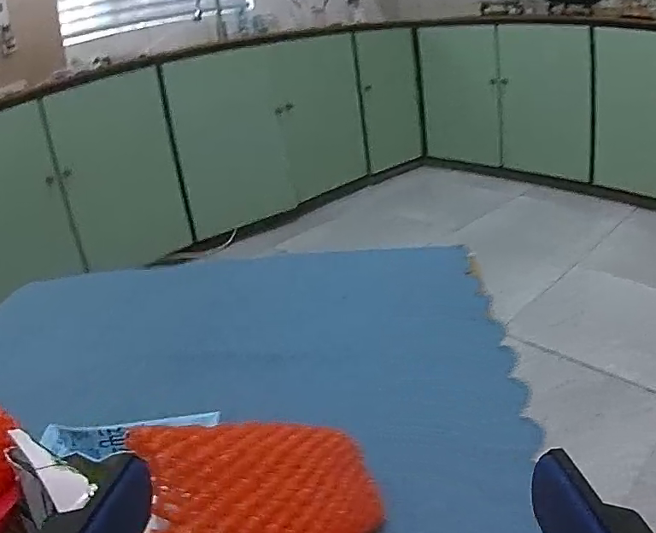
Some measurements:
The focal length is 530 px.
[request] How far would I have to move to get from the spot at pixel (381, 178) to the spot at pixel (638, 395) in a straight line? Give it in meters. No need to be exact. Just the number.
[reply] 1.79
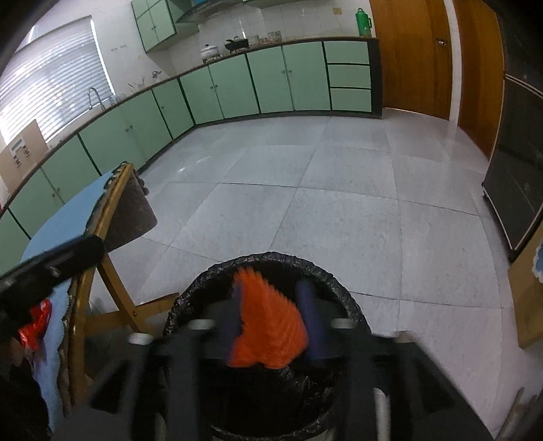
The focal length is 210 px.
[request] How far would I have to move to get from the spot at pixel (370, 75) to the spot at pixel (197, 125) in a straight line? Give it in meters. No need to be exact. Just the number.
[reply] 2.06
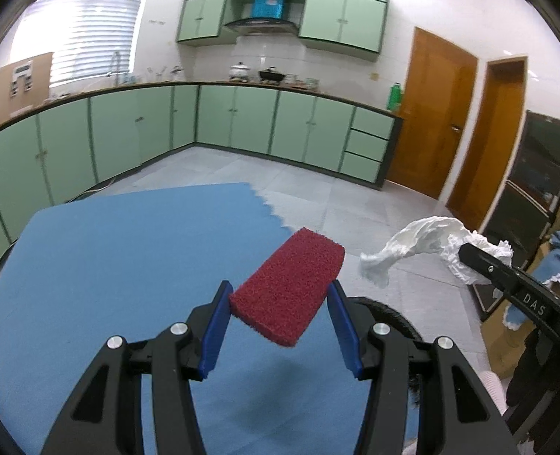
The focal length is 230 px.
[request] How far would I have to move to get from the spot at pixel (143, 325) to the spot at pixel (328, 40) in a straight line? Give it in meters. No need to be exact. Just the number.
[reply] 2.41
